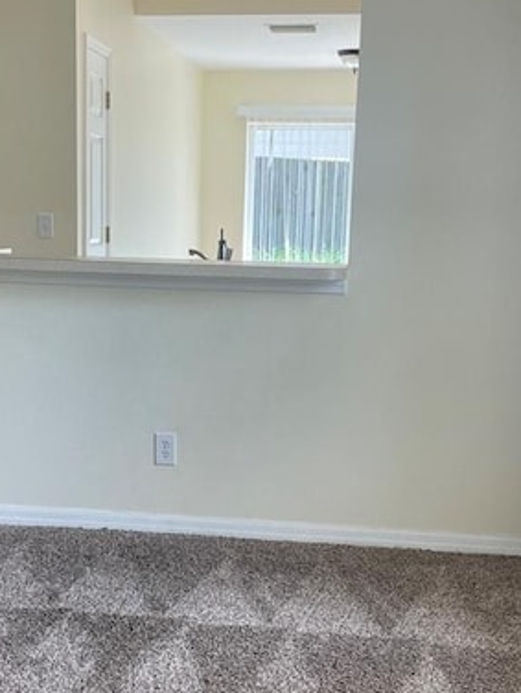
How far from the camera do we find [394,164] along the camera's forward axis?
373 centimetres

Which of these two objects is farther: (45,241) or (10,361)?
(45,241)

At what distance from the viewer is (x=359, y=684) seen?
266 cm

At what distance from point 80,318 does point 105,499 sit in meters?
0.68

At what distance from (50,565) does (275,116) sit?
6306mm

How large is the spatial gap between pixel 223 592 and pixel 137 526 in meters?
0.72

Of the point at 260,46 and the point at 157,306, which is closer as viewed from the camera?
the point at 157,306

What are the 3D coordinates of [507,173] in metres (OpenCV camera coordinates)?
(0.83, -0.57, 3.69)

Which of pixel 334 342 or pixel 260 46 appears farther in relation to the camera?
pixel 260 46

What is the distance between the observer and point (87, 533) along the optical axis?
3.84 metres

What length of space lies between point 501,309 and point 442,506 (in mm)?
735

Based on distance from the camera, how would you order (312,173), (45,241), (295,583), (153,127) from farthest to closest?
(312,173) > (153,127) > (45,241) > (295,583)

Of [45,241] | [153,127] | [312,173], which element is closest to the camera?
[45,241]

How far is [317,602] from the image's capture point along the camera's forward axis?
10.6ft

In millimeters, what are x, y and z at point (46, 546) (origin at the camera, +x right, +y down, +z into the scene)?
(-761, 714, 3671)

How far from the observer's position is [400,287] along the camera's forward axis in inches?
148

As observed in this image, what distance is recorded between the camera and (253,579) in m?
3.43

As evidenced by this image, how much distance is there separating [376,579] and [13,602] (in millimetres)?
1193

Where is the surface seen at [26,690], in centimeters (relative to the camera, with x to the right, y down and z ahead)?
(-59, 86, 255)

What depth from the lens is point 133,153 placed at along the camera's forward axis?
22.0 ft

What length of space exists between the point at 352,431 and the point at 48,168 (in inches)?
91.0

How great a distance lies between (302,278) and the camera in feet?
12.1

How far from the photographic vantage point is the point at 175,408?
152 inches
